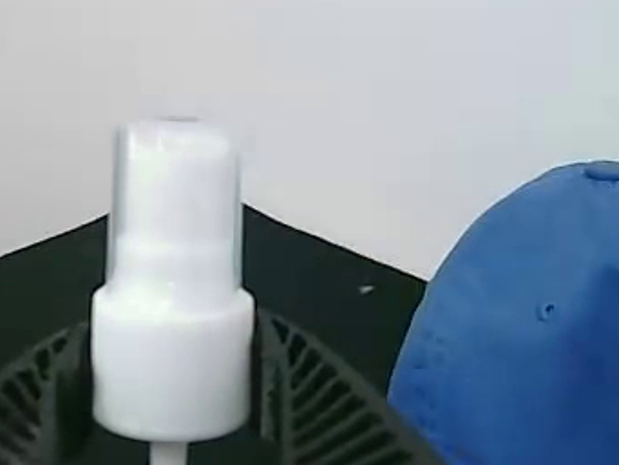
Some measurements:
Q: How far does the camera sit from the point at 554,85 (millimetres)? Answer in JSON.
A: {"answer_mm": 404}
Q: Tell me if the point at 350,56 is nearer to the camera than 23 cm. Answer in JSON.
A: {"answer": false}
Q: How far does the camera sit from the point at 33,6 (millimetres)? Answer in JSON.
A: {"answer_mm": 650}
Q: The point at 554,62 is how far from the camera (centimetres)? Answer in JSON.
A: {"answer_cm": 40}
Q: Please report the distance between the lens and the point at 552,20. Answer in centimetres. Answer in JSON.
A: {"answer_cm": 40}
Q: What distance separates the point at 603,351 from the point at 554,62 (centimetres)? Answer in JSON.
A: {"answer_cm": 19}
